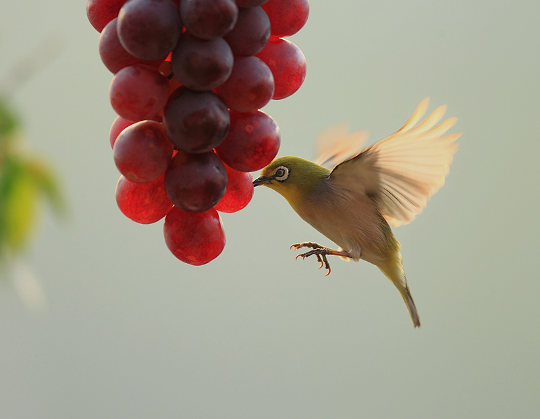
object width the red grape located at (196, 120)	20 mm
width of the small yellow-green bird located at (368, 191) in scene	93 mm
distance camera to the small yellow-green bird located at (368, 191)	335 mm
